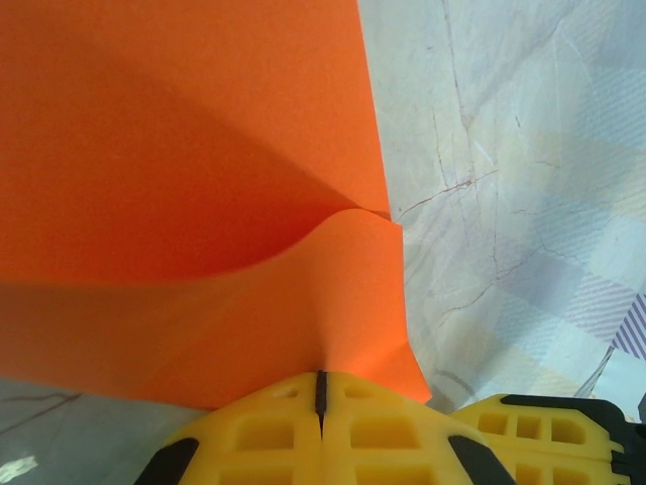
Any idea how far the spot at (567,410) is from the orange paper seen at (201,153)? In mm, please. around 154 millimeters
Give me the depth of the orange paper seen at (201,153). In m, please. around 0.054 meters
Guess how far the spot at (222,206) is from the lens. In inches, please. around 2.3 inches
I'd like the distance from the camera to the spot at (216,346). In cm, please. around 6.8 centimeters
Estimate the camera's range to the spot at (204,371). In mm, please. around 68 millimeters
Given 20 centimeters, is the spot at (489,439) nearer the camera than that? yes
